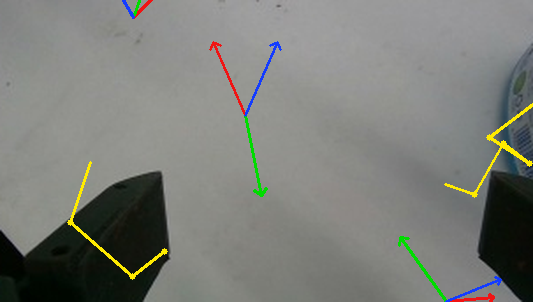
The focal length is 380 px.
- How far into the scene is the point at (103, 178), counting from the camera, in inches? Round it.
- 8 inches
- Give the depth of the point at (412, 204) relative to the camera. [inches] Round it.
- 7 inches
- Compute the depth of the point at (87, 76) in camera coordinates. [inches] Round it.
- 9 inches
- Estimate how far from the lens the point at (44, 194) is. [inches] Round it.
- 8 inches
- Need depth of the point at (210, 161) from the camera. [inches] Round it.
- 8 inches
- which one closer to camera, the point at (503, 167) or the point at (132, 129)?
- the point at (503, 167)
